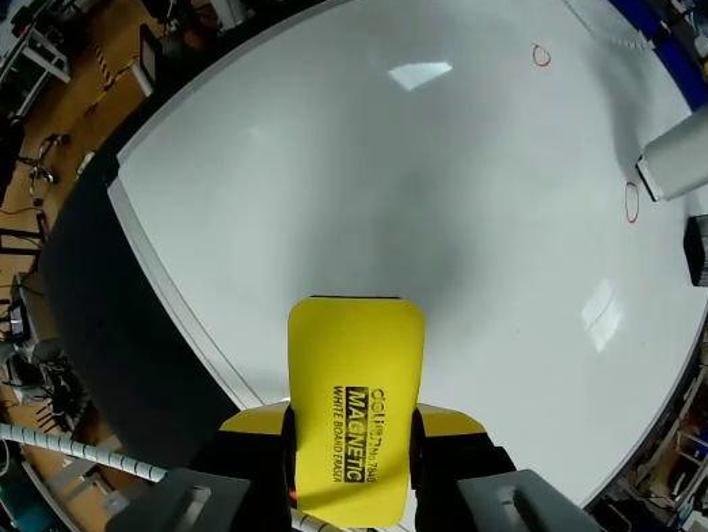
### Less than 27 cm between the lens and point (384, 178)?
Yes

### Less than 6.8 cm between the lens and point (520, 380)?
No

### Less than 10 cm between the lens and point (239, 84)?
No

### Less than 6.9 cm between the lens and point (456, 208)?
No

### Less than 24 cm between the lens and point (201, 230)?
Yes

